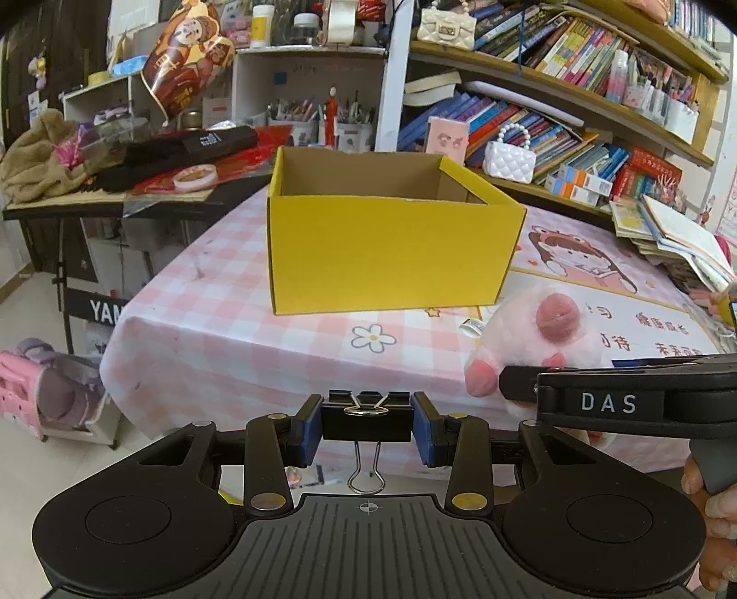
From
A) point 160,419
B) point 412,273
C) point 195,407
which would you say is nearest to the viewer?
point 412,273

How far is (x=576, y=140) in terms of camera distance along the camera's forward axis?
0.70 m

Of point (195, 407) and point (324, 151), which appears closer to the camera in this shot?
point (195, 407)

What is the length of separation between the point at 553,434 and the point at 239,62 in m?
0.99

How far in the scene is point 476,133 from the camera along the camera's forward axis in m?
0.74

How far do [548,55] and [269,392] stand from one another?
36.56 inches

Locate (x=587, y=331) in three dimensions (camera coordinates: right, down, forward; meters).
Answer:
(0.113, 0.007, 0.155)

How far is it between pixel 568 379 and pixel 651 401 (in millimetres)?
36

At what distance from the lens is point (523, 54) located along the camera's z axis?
1.961 feet

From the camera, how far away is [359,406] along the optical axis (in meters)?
0.13

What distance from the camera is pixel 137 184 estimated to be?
55.9 centimetres

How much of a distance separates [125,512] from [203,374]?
0.30 m

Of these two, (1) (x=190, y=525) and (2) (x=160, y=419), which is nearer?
(1) (x=190, y=525)

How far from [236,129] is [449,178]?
511 mm

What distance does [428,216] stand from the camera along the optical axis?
0.940 feet

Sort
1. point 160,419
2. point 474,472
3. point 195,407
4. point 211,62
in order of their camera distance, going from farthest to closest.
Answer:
point 211,62, point 160,419, point 195,407, point 474,472

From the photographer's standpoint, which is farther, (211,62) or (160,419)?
(211,62)

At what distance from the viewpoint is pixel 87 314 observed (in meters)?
0.89

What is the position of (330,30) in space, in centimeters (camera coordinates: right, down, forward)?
(-8.1, -58.3, 51.5)

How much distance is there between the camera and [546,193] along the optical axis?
28.94 inches

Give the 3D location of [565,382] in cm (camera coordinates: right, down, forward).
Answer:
(7.2, 2.4, 11.2)

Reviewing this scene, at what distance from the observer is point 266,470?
7.0 centimetres

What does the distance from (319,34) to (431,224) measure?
2.067 ft
